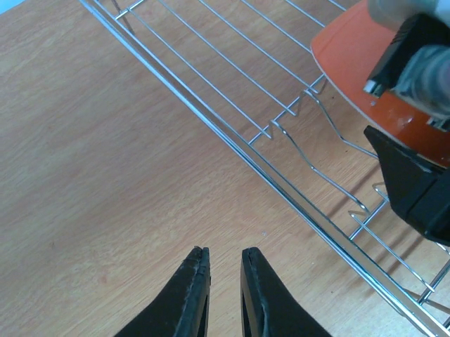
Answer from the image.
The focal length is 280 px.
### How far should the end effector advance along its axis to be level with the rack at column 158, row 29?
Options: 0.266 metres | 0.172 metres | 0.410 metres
0.266 metres

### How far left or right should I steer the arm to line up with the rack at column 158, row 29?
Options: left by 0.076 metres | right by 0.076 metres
left by 0.076 metres

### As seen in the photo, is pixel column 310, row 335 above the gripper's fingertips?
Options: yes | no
no

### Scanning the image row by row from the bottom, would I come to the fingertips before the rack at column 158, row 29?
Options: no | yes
yes

